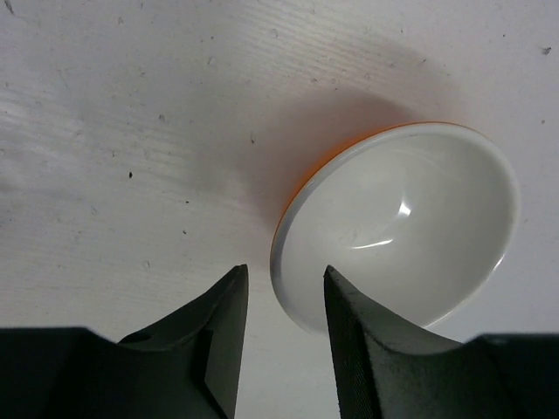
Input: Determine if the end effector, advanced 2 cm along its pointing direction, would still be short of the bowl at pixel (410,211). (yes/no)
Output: yes
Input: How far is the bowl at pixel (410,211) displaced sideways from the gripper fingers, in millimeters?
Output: right: 73
